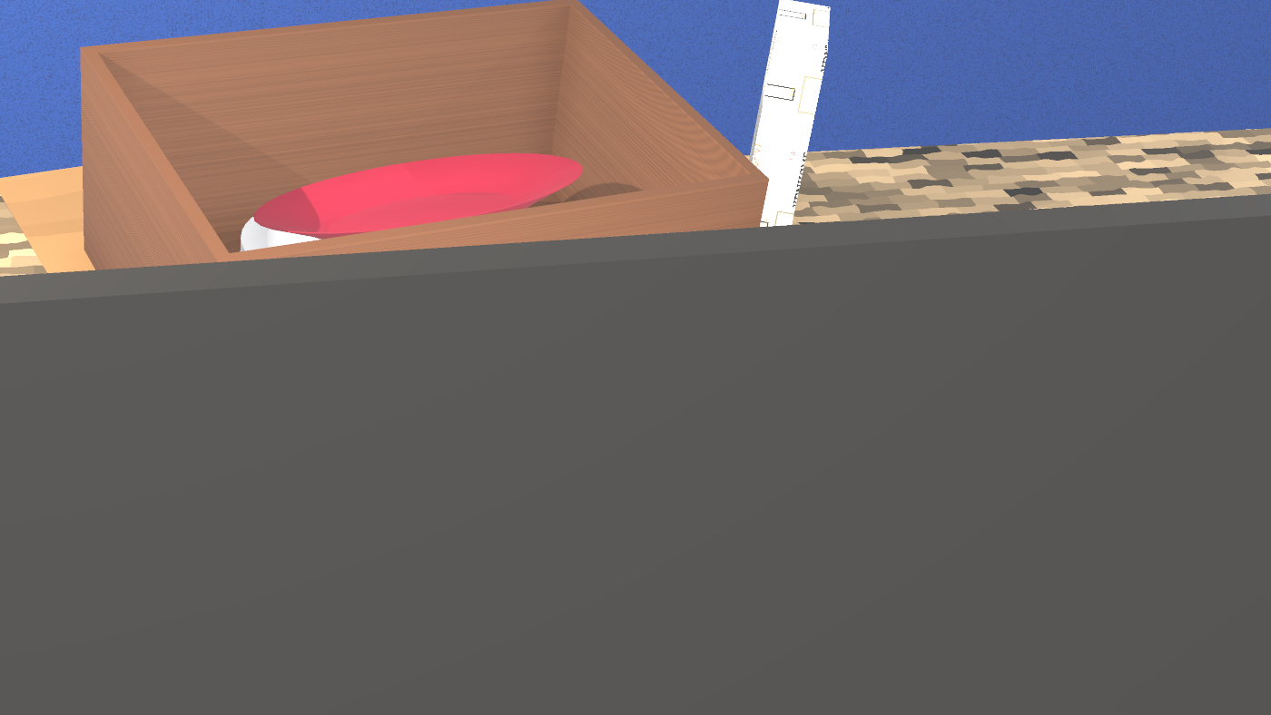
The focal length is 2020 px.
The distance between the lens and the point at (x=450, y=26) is 1.57m.
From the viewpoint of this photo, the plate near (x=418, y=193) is 1.56m away.
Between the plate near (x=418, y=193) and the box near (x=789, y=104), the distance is 0.30m.
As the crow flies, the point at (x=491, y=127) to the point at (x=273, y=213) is 0.23m.
